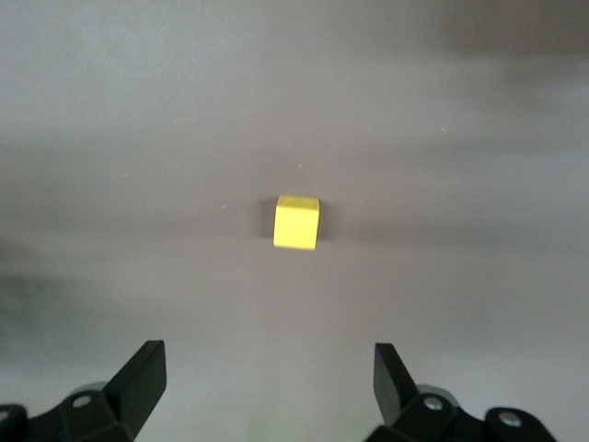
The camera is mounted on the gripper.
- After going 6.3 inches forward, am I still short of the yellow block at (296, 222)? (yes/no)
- yes
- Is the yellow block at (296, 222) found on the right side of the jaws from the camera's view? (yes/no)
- yes
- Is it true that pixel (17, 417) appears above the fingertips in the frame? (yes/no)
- no
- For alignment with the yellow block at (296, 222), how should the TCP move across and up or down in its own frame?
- right 0.5 inches, up 1.2 inches
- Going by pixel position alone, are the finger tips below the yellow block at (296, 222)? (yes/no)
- yes
